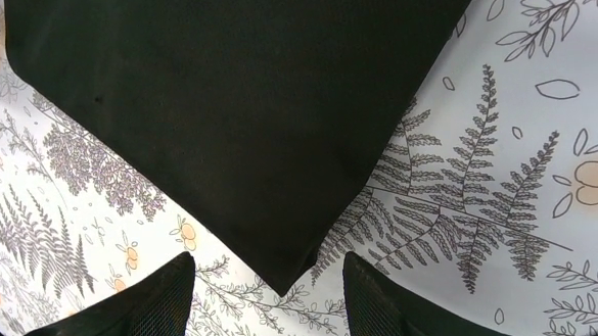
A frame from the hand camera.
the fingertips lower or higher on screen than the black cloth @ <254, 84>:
Lower.
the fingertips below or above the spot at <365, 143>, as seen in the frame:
Below.
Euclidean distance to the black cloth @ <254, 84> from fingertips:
0.07 m.
